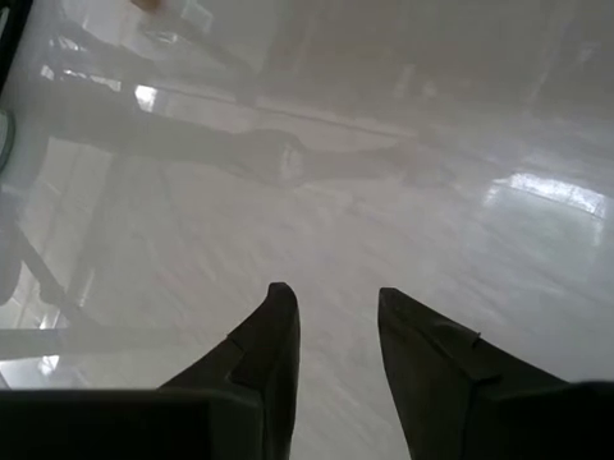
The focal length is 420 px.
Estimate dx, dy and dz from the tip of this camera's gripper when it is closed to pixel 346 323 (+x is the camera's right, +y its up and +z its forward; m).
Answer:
(0.009, -0.024, 0.076)

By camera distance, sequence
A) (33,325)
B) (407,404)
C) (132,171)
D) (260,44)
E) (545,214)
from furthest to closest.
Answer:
(33,325), (132,171), (260,44), (545,214), (407,404)

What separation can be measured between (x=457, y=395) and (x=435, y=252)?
0.11 meters

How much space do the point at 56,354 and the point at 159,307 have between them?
0.13 meters

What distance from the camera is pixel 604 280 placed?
13.5cm

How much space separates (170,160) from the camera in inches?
11.16

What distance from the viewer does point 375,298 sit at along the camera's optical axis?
7.07 inches

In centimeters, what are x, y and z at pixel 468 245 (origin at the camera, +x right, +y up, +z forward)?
(6.3, -0.6, 16.1)

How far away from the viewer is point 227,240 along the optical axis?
0.24 meters

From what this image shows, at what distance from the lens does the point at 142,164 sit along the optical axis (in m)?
0.30

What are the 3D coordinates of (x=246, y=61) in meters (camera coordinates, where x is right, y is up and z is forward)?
(-0.038, 0.106, 0.256)

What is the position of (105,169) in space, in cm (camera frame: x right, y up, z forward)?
(-16.6, 5.0, 33.3)

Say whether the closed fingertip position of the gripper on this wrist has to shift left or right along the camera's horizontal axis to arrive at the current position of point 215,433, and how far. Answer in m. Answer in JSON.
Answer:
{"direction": "left", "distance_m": 0.017}

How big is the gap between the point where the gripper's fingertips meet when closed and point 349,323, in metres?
0.08

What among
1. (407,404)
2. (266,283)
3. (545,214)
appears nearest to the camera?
(407,404)

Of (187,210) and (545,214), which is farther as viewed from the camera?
(187,210)

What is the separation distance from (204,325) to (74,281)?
0.525ft

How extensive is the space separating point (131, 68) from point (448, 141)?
282 mm

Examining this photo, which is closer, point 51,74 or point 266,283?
point 266,283

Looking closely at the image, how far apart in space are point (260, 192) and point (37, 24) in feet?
1.53

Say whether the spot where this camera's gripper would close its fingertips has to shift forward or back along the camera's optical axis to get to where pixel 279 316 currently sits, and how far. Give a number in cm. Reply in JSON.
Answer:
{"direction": "back", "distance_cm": 2.6}

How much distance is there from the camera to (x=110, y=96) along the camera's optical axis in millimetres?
350

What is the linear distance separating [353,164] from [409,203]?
3.6cm

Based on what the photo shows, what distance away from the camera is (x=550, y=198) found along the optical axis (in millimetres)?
148

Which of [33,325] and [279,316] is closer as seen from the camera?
[279,316]

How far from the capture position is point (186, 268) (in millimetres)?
254

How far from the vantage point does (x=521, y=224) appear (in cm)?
15.2
